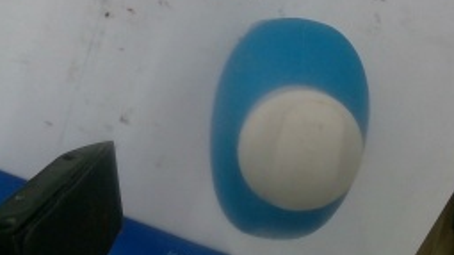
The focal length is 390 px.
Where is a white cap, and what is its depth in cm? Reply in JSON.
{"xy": [298, 150], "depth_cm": 9.2}
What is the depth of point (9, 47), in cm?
27.8
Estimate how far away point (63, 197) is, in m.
0.07
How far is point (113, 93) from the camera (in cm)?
28.5
